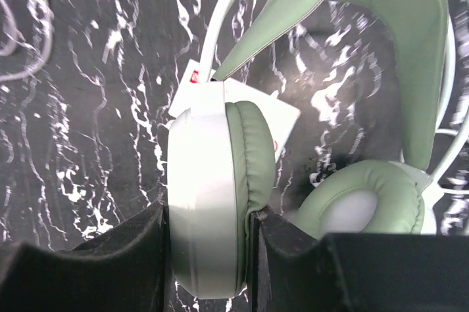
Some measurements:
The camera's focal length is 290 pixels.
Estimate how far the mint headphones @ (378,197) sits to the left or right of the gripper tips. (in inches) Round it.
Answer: right by 4 inches
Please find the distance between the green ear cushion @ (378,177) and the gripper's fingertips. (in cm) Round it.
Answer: 12 centimetres
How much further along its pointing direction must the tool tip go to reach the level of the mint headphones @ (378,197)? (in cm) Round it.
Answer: 2 centimetres
